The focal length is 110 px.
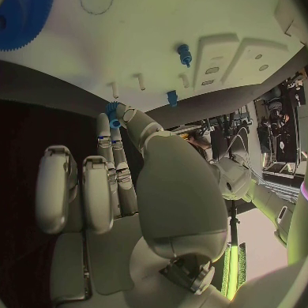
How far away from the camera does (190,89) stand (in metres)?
0.205

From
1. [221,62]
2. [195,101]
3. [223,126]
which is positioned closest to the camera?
[221,62]

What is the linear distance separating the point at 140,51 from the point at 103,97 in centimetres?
10.2

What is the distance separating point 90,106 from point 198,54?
20.4 centimetres

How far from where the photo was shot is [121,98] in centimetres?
18.5

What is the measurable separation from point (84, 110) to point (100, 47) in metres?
0.154

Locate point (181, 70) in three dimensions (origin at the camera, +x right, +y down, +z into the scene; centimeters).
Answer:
(4.5, -10.2, 14.4)

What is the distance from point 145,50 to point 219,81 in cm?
16.6

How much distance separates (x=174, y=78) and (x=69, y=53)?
0.153 meters

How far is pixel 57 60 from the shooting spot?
0.060 meters

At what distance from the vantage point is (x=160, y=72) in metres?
0.139

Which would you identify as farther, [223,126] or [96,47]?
[223,126]

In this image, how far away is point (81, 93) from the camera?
13.4cm

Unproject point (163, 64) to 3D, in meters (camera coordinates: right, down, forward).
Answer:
(0.016, -0.096, 0.125)

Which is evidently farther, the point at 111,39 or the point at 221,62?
the point at 221,62

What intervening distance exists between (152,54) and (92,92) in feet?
0.332

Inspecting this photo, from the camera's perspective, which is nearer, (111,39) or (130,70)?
(111,39)

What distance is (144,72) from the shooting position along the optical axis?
0.134 m

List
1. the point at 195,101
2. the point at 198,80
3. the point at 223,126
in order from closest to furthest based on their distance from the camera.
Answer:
the point at 198,80 < the point at 195,101 < the point at 223,126

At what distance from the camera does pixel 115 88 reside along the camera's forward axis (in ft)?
0.433

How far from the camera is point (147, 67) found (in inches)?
4.89

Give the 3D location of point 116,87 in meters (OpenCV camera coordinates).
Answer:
(-0.051, -0.076, 0.133)

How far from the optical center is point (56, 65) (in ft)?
0.214
